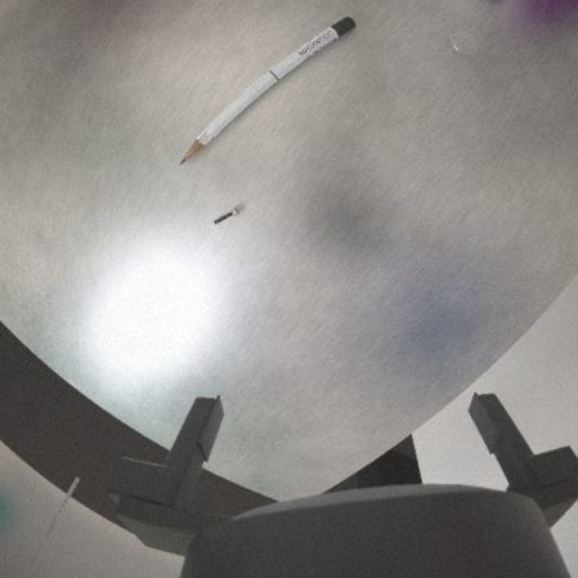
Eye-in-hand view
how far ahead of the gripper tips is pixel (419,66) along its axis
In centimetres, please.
10.8 centimetres.

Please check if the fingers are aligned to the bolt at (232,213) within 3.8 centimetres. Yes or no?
No.

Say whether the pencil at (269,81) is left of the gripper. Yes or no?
Yes.

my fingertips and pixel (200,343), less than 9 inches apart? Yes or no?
Yes.

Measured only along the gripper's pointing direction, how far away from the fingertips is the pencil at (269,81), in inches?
4.1 inches.

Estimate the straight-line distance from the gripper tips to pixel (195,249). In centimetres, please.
15.8 centimetres.

